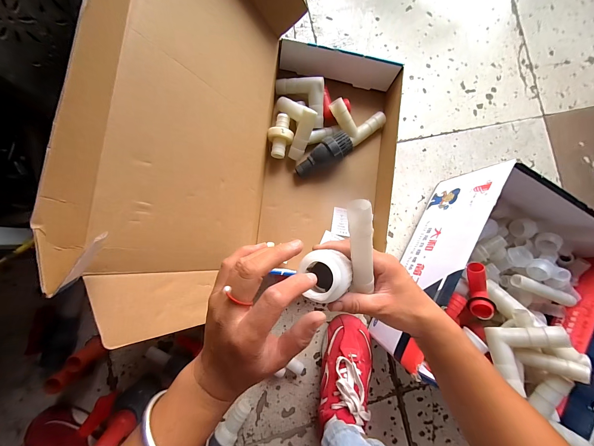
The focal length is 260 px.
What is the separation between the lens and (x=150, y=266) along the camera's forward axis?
0.287 metres

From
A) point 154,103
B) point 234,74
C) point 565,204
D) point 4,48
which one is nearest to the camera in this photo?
point 4,48

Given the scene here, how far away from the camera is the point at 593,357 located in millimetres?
420

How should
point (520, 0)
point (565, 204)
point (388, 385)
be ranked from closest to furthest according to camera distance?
1. point (565, 204)
2. point (388, 385)
3. point (520, 0)

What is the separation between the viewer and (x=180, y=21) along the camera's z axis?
29.3 centimetres

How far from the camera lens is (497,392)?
25.3 centimetres

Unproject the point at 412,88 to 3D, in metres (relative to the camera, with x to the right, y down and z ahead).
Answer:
(0.252, -0.293, 0.571)

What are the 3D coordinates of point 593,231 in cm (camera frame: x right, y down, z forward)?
(48.4, 1.3, 42.6)

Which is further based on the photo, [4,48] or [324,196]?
[324,196]

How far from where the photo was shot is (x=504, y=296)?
446 millimetres

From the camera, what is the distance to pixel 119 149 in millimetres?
245

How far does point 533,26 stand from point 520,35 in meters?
0.041

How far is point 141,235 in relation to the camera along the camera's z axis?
10.74 inches

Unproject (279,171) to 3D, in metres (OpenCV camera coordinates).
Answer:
(-0.035, -0.100, 0.511)

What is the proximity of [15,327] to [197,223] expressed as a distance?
0.407 metres

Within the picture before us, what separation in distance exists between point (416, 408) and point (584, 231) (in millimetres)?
442

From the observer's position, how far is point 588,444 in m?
0.370

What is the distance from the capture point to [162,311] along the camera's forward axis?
29.0 cm

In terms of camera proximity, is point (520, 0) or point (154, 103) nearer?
point (154, 103)

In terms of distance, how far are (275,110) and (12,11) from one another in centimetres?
37.6

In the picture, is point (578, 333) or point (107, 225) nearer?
point (107, 225)

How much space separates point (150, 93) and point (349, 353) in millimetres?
480

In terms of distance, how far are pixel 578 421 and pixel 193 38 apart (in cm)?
76.2
